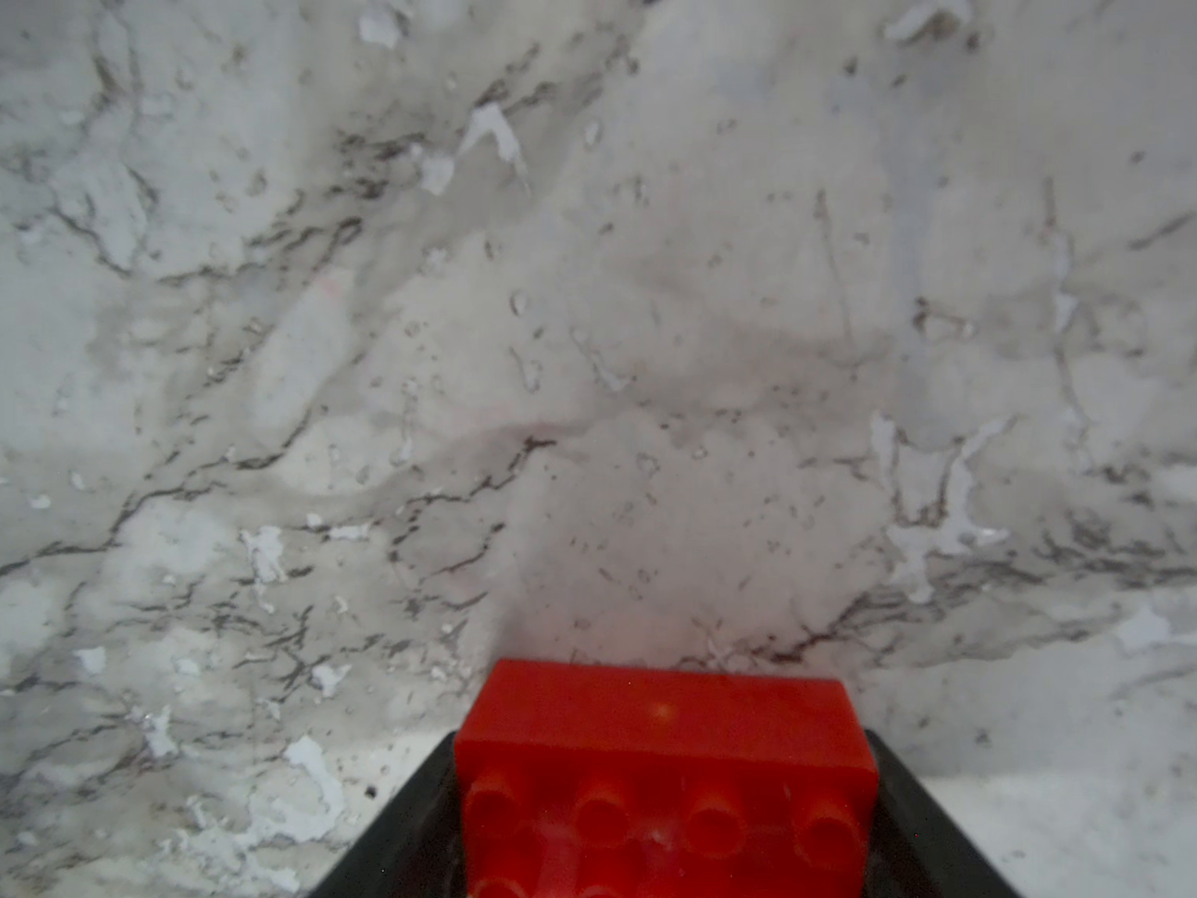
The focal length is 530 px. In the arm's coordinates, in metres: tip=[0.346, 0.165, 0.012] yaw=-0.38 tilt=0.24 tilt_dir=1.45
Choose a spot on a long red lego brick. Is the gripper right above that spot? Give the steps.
Long red lego brick: at (663, 779)
Spot straight below the gripper: (648, 766)
Error right in the image ≈ 0.002 m
Error up in the image ≈ 0.011 m (measured in the arm's xy plane; from this camera angle, the point appears below the landing spot)
Image right, in the arm's axes = (cos(yaw), sin(yaw)) = (cos(-0.38), sin(-0.38)) = (0.929, -0.371)
Image up, in the arm's axes = (-sin(yaw), cos(yaw)) = (0.371, 0.929)
Move = error right × image right + error up × image up = 0.002 × (0.929, -0.371) + 0.011 × (0.371, 0.929) = (0.006, 0.009) m
Goal = tip + move = (0.346, 0.165) + (0.006, 0.009) = (0.352, 0.174) m
Length of the move = √(0.006² + 0.009²) = 0.011 m
Lined up (within 0.02 m)? 0.011 < 0.02, so yes
